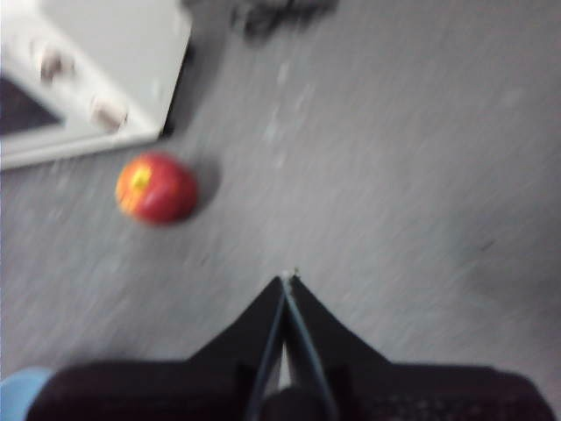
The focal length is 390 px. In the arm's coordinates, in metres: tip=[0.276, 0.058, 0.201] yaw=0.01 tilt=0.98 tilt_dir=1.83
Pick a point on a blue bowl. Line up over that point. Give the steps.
Blue bowl: at (20, 391)
Where the gripper would land: (375, 379)
Gap right in the picture ≈ -0.293 m
Gap up in the picture ≈ -0.002 m
Picture right, in the arm's axes = (cos(yaw), sin(yaw)) = (cos(0.01), sin(0.01)) = (1.000, 0.010)
Picture up, in the arm's axes = (-sin(yaw), cos(yaw)) = (-0.010, 1.000)
Move = gap right * picture right + gap up * picture up = -0.293 * (1.000, 0.010) + (-0.002) * (-0.010, 1.000) = (-0.293, -0.005) m
Target = tip + move = (0.276, 0.058) + (-0.293, -0.005) = (-0.017, 0.053) m
Length of the move = sqrt((-0.293)^2 + (-0.005)^2) = 0.293 m
Already lined up (within 0.02 m)? 0.293 >= 0.02, so no
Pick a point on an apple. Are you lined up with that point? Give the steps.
Apple: at (156, 189)
Where the gripper would land: (375, 379)
Gap right in the picture ≈ -0.176 m
Gap up in the picture ≈ 0.167 m
Picture right, in the arm's axes = (cos(yaw), sin(yaw)) = (cos(0.01), sin(0.01)) = (1.000, 0.010)
Picture up, in the arm's axes = (-sin(yaw), cos(yaw)) = (-0.010, 1.000)
Move = gap right * picture right + gap up * picture up = -0.176 * (1.000, 0.010) + 0.167 * (-0.010, 1.000) = (-0.178, 0.165) m
Target = tip + move = (0.276, 0.058) + (-0.178, 0.165) = (0.098, 0.223) m
Length of the move = sqrt((-0.178)^2 + 0.165^2) = 0.243 m
Lined up (within 0.02 m)? 0.243 >= 0.02, so no
